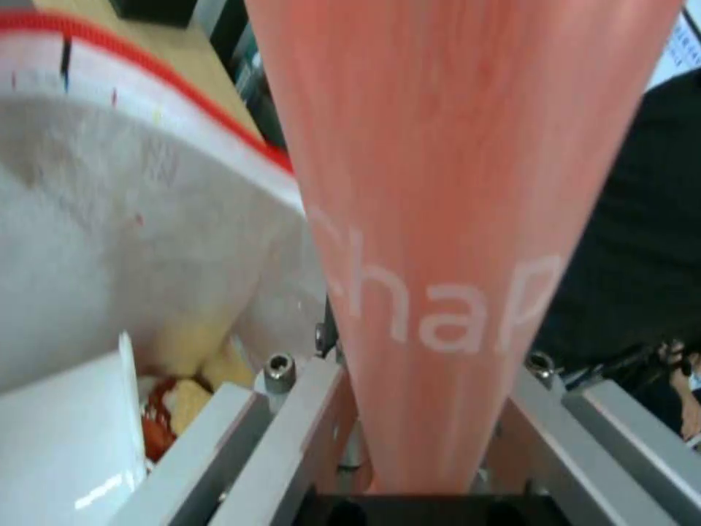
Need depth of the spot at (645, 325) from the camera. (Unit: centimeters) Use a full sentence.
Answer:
The z-distance from the camera to the spot at (645, 325) is 56.3 cm.
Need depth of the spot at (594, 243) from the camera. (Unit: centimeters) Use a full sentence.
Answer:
The z-distance from the camera to the spot at (594, 243) is 57.7 cm.
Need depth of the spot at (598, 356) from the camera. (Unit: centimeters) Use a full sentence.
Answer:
The z-distance from the camera to the spot at (598, 356) is 61.4 cm.
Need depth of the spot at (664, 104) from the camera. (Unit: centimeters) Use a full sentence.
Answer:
The z-distance from the camera to the spot at (664, 104) is 51.9 cm.
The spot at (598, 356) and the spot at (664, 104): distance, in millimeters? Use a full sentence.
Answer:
The vector from the spot at (598, 356) to the spot at (664, 104) has a length of 315 mm.
